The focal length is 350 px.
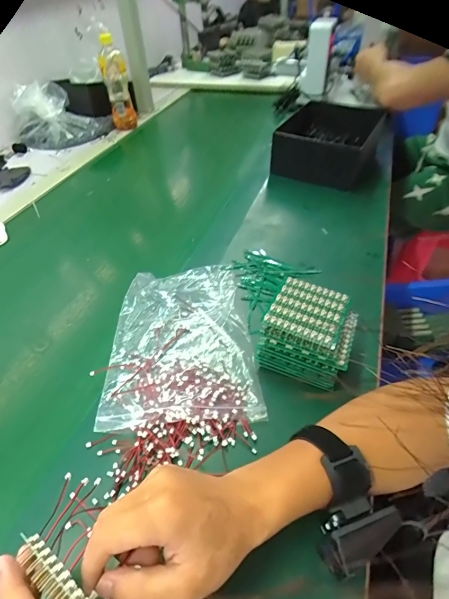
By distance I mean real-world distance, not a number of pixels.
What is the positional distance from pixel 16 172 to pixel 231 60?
857 millimetres

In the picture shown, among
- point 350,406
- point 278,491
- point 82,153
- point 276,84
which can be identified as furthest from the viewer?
point 276,84

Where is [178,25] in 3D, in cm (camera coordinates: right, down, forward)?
(-19.0, -112.2, 144.5)

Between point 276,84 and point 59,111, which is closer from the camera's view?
point 59,111

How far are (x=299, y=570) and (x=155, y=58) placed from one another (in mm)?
1988

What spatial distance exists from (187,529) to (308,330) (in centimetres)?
21.8

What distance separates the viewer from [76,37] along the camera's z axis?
1093 mm

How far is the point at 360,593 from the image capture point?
0.894 feet

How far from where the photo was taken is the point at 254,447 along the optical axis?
35.5 centimetres

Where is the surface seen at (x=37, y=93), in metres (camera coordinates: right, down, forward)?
(-0.495, -0.544, 0.931)

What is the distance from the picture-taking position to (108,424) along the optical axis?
1.163 feet

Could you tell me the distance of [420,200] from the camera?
1151mm

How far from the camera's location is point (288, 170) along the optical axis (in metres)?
0.828

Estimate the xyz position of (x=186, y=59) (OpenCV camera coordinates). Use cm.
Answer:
(-16.8, -105.2, 154.4)

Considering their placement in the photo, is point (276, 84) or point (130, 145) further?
point (276, 84)

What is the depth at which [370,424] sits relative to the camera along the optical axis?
1.138 ft

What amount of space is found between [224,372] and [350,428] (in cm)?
14.7

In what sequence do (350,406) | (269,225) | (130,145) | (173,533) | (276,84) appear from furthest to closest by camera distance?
(276,84), (130,145), (269,225), (350,406), (173,533)

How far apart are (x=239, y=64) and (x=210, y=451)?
1.301 m

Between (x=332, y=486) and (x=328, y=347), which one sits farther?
(x=328, y=347)

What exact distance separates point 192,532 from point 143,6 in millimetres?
1972

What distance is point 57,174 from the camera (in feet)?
2.760

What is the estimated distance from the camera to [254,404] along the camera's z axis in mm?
385
